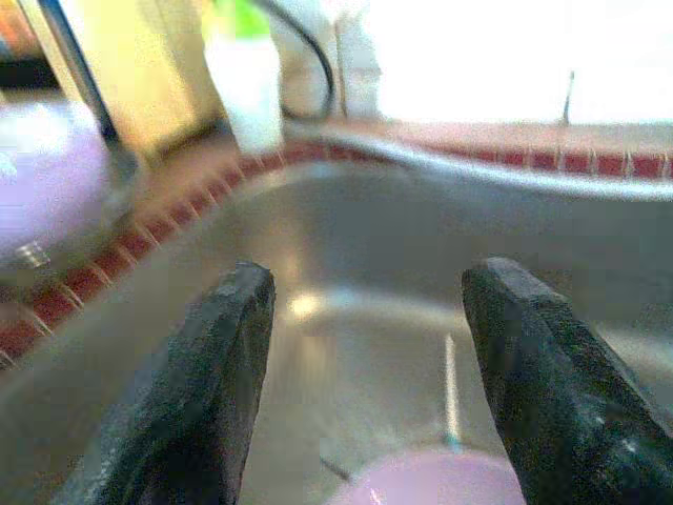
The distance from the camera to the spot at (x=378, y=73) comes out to 0.361 meters.
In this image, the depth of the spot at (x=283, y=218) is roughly 0.335 meters.
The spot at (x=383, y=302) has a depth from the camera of 0.363 meters.
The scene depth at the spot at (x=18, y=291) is 0.200 meters.
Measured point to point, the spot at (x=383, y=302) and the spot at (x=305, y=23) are 0.248 meters apart.
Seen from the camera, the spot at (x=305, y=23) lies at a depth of 0.360 meters.
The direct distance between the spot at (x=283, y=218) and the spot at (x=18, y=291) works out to 0.179 meters.
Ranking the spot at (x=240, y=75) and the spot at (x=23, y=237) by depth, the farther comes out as the spot at (x=240, y=75).
